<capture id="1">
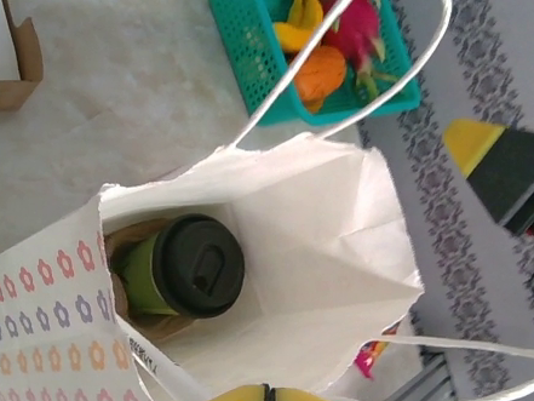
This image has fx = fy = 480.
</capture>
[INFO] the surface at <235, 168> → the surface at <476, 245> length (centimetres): 65
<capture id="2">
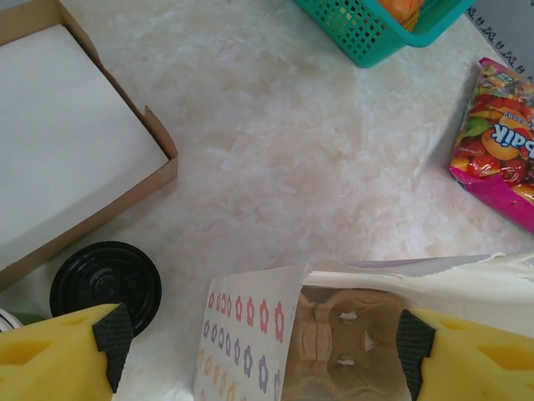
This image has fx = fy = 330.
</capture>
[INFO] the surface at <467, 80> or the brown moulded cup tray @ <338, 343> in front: brown moulded cup tray @ <338, 343>
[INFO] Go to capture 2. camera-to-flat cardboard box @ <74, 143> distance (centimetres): 32
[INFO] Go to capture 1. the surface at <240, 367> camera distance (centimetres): 31
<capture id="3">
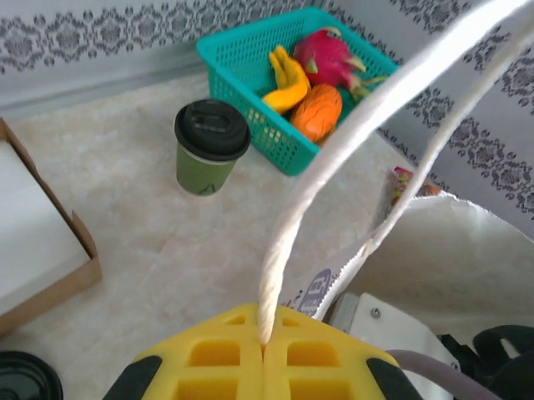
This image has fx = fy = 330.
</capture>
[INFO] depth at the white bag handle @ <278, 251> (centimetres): 7
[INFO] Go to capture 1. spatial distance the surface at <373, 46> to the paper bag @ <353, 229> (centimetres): 50
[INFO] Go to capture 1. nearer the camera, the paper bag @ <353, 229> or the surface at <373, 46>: paper bag @ <353, 229>
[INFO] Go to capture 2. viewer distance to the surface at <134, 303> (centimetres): 30
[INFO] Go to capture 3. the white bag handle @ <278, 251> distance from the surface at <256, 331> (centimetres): 2
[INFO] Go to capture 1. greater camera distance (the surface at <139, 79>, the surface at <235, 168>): surface at <139, 79>
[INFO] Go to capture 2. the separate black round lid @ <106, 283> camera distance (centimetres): 30
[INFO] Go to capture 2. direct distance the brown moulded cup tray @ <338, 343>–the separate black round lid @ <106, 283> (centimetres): 24
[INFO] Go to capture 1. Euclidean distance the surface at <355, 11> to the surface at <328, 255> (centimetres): 52
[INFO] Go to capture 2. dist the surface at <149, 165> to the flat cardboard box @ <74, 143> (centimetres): 7
